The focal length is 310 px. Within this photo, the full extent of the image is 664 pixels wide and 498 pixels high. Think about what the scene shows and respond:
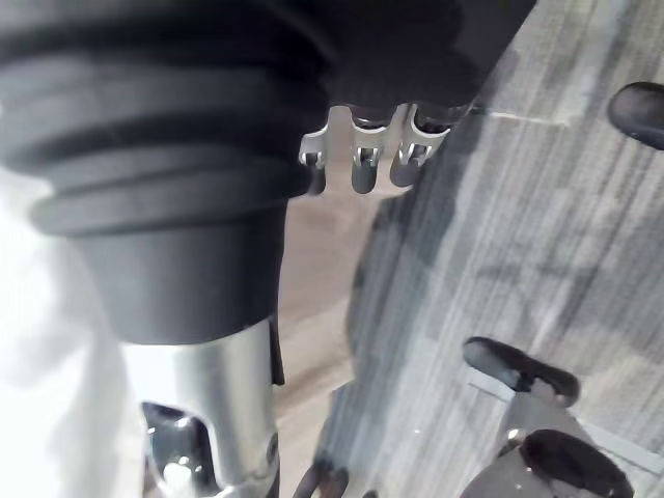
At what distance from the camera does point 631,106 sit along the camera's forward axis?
1.432ft

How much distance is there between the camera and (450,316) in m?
0.62

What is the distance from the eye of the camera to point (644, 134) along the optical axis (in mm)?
428

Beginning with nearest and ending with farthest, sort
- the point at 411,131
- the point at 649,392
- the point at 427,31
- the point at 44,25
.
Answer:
the point at 44,25 → the point at 427,31 → the point at 411,131 → the point at 649,392

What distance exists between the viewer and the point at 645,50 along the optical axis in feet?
1.47

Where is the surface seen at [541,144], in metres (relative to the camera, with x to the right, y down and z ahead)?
(0.369, -0.197, 0.530)

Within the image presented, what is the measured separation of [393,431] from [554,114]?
27.67 inches

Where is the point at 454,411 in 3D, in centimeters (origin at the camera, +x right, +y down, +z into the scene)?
(26.6, 30.6, 63.3)

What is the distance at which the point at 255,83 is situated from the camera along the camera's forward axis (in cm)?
5.2

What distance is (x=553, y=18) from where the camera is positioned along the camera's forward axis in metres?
0.49

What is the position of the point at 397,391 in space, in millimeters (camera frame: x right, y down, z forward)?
(167, 296, 705)

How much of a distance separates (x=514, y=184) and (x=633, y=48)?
248 millimetres

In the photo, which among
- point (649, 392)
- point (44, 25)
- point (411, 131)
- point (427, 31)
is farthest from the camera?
point (649, 392)

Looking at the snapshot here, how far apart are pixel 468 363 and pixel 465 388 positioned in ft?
0.18

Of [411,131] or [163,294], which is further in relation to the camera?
[411,131]

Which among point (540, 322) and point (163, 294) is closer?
point (163, 294)

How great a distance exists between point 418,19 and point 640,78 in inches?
25.36

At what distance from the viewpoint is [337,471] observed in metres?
0.80

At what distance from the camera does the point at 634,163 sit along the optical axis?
47.4cm

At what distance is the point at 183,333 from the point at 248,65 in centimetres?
5.7

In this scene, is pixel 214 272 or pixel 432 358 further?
pixel 432 358

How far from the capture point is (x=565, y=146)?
0.51 metres

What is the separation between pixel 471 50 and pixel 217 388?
9.9cm
